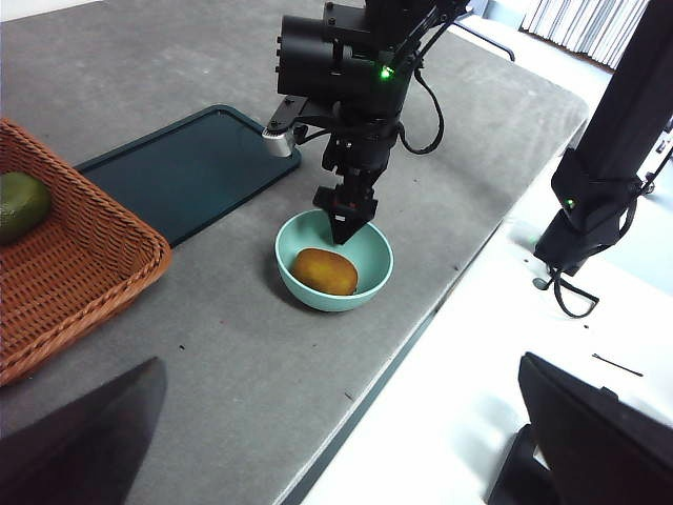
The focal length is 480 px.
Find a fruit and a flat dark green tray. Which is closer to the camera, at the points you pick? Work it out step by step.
Fruit: at (324, 269), depth ≈ 47.7 cm
Flat dark green tray: at (195, 169), depth ≈ 59.3 cm
Depths: 47.7 < 59.3
Closer: fruit
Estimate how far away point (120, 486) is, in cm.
10.3
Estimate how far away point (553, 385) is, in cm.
10.3
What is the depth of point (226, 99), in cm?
71.5
